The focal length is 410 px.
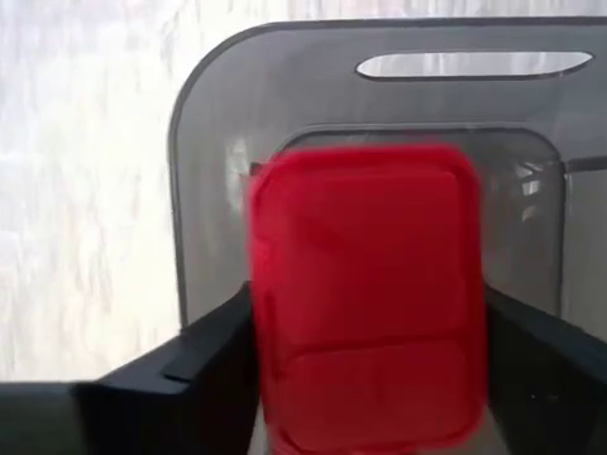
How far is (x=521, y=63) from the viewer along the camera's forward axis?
163mm

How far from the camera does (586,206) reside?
6.64 inches

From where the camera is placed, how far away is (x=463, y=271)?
0.274 ft

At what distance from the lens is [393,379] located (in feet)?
0.275

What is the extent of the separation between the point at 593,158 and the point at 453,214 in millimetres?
128

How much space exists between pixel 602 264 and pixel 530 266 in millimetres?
33

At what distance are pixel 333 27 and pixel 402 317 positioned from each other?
12.8cm

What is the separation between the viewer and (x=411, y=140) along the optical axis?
0.166 metres

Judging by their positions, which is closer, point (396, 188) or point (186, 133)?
point (396, 188)

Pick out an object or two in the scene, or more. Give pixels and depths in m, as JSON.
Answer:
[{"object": "red blocky spice container", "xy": [362, 254], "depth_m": 0.082}]

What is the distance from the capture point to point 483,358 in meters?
0.086

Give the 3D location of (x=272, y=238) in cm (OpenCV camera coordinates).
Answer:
(-0.6, 0.2, 8.3)

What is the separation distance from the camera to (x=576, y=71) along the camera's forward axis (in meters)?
0.163

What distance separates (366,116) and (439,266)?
0.099m

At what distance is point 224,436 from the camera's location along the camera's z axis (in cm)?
7.1

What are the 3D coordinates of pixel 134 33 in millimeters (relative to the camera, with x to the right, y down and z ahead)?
(-67, -77, 166)

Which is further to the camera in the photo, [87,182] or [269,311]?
[87,182]
